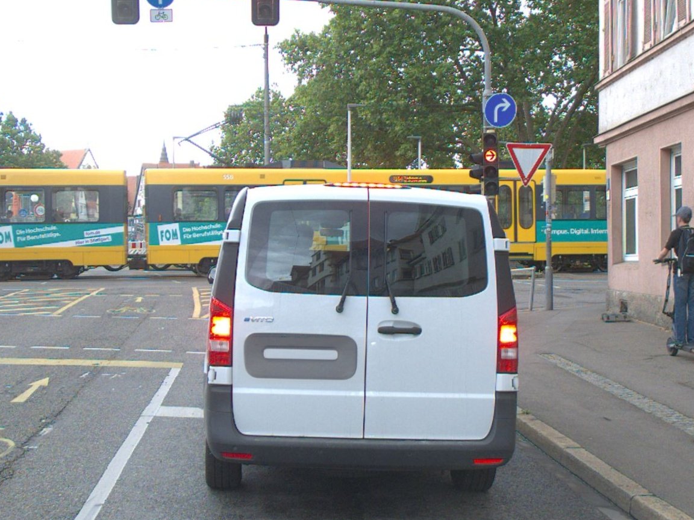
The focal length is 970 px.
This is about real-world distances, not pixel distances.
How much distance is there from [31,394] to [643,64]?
1220cm

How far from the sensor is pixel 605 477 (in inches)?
258

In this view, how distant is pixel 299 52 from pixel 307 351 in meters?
41.8

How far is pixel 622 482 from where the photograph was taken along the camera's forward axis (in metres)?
6.37

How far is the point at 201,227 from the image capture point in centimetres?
3178

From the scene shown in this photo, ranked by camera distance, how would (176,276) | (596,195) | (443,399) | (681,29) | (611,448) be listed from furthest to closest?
1. (596,195)
2. (176,276)
3. (681,29)
4. (611,448)
5. (443,399)

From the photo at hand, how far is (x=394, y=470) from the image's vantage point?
5471mm

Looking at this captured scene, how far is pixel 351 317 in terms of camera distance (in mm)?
5431

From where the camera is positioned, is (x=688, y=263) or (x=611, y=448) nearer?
(x=611, y=448)

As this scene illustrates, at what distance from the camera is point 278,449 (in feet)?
17.7

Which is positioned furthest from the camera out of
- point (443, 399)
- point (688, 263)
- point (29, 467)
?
point (688, 263)

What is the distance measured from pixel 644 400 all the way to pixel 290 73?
3676cm

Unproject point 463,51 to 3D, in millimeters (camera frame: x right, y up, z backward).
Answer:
(6231, 10652, -52319)

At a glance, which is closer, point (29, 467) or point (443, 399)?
point (443, 399)

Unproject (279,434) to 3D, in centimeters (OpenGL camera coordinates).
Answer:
(-38, -92, -539)

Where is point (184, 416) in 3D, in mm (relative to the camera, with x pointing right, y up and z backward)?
(-1461, -1336, -8663)

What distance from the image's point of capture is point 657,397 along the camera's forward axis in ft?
32.2

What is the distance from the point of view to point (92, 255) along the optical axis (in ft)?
102

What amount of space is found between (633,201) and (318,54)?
91.4ft

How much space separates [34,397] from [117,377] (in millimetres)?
1512

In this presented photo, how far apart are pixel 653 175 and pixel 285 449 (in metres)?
13.0

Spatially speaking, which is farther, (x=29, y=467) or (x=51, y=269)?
(x=51, y=269)

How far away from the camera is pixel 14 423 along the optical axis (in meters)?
8.03
